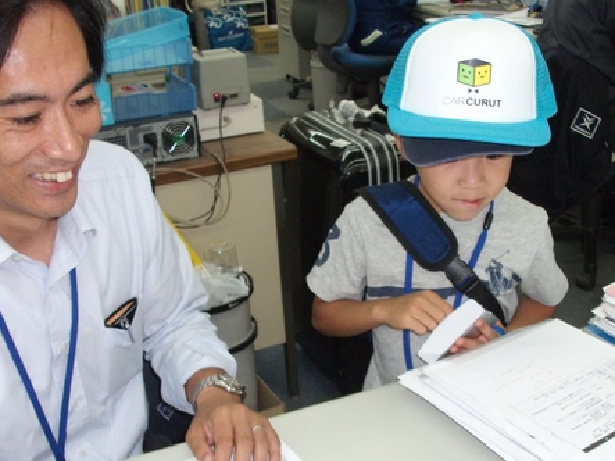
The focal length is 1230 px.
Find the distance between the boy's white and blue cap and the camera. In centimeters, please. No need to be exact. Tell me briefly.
Its depth is about 120 cm.
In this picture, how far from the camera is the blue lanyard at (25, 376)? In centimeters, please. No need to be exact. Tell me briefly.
That's 113 cm.
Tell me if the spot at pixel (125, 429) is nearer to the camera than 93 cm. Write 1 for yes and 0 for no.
0
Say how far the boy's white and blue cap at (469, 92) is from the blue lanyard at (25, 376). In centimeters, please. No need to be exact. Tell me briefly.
Close to 50 cm.
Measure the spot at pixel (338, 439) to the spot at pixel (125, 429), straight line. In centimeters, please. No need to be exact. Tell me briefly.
Roughly 27 cm.
